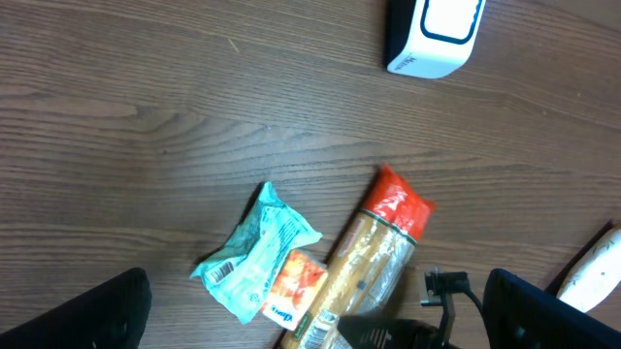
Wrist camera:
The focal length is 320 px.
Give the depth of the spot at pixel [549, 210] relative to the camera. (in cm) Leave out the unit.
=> 49.8
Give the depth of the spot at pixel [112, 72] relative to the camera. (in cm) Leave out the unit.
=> 30.9
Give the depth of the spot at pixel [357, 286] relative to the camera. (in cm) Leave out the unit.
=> 36.1
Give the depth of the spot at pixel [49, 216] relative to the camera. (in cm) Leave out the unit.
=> 29.4
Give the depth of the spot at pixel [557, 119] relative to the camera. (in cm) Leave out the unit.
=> 50.2
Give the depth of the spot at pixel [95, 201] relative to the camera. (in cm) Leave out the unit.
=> 30.5
